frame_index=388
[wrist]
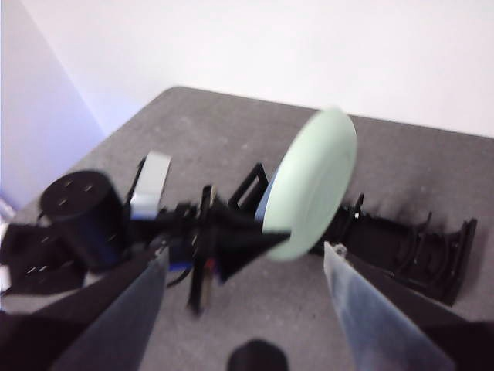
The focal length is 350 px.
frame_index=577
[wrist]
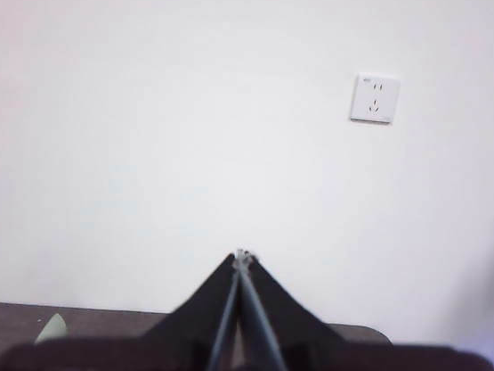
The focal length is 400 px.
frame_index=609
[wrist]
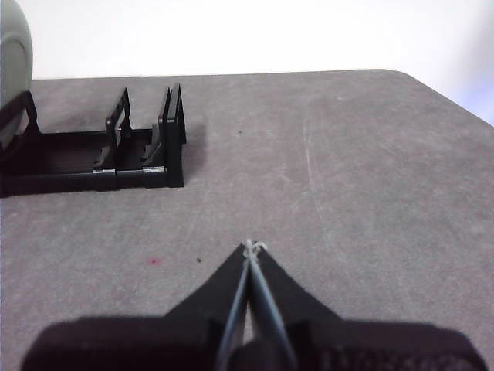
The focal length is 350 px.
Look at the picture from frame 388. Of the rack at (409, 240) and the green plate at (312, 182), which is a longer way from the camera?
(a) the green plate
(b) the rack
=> (b)
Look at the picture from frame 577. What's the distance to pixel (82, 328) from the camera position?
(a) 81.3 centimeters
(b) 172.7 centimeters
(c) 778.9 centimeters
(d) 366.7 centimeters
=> (a)
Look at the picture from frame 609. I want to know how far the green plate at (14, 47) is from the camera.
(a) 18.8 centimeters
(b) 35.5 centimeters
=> (b)
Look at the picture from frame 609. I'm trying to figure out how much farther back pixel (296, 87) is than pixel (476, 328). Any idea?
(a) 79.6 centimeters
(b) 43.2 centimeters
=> (b)
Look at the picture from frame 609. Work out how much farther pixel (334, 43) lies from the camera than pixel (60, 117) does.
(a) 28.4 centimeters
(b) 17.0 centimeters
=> (b)
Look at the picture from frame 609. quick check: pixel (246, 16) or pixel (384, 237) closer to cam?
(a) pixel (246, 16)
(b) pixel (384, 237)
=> (b)
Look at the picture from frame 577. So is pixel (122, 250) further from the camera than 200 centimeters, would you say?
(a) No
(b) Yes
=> (a)
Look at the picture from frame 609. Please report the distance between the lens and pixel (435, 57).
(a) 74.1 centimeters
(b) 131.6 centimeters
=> (a)
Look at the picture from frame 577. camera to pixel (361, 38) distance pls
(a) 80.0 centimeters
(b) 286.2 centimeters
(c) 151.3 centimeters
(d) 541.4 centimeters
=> (a)
